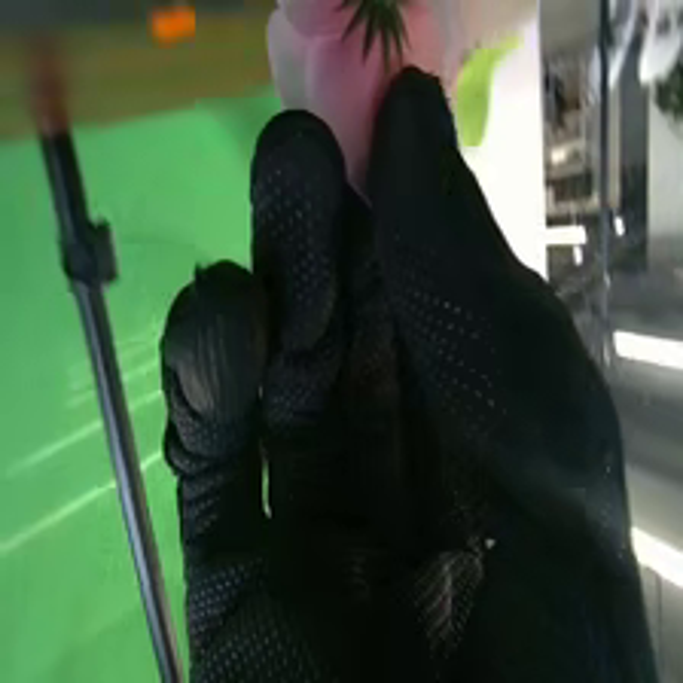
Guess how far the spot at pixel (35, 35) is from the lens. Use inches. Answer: It's roughly 6.1 in from the lens.
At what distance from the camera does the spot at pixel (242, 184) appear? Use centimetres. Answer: Approximately 107.2 cm.
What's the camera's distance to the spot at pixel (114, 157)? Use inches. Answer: 36.5 in, roughly.
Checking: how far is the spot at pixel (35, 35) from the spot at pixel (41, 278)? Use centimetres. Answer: Straight line: 102.3 cm.
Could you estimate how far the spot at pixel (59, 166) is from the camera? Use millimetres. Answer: Around 268 mm.
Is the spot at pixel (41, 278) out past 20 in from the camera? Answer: yep
